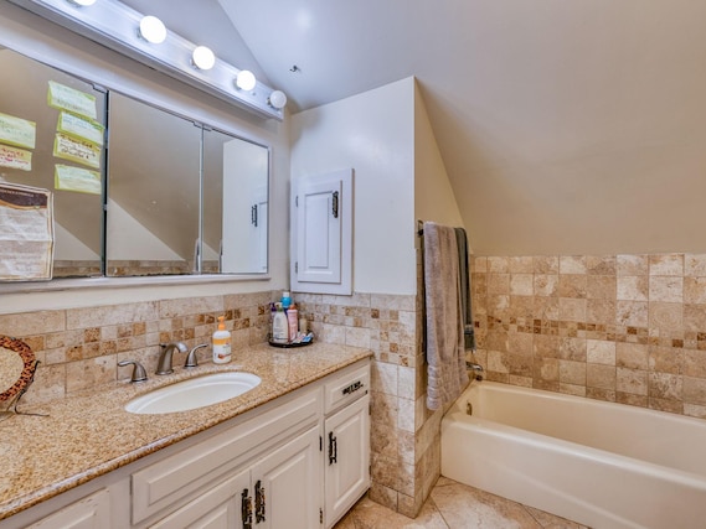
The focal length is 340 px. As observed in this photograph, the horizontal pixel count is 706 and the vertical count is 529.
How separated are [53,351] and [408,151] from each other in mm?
1626

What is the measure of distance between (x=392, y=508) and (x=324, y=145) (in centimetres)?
199

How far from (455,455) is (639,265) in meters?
1.60

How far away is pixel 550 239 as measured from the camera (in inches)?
86.9

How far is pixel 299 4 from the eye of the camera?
5.10 feet

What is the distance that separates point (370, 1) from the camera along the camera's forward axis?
147 centimetres

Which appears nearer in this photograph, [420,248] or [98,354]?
[98,354]

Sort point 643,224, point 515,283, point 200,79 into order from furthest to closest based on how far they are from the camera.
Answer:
point 515,283, point 643,224, point 200,79

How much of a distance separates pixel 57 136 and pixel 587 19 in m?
2.02

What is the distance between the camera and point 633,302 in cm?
208

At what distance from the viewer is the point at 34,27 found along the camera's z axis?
1.14 metres

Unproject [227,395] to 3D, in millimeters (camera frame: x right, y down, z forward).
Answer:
(-520, 548, 1419)

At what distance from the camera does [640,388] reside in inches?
81.8

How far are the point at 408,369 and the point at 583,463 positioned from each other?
3.11ft

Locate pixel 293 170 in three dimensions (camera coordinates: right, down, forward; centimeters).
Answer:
(-36, -58, 209)

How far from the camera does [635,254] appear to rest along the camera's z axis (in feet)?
6.74

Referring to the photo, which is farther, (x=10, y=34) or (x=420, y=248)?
(x=420, y=248)

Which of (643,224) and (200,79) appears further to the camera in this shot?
(643,224)

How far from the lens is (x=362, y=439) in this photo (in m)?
1.73

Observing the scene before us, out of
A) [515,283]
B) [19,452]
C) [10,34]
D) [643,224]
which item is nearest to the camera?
[19,452]

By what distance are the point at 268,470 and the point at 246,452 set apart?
0.46 feet

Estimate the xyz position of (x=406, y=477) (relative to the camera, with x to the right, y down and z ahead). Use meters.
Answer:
(0.27, 1.07, 1.70)

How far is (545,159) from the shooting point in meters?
1.82
